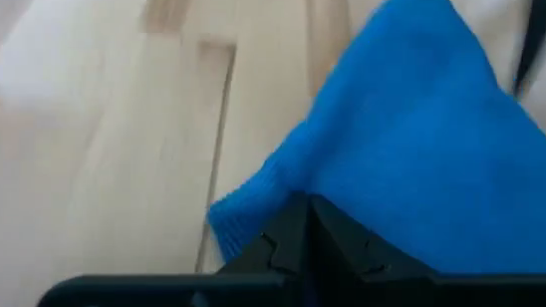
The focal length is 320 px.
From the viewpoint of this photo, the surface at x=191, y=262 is 0.098 metres away.
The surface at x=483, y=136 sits 0.136 metres from the camera.
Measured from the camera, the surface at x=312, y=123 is 0.125 metres away.
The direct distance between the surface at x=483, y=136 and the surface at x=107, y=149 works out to 0.149 metres.
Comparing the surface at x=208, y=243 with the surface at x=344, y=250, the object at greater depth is the surface at x=208, y=243.
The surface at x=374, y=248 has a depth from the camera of 0.068 metres.
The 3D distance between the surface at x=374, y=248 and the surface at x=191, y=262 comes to 0.057 metres.
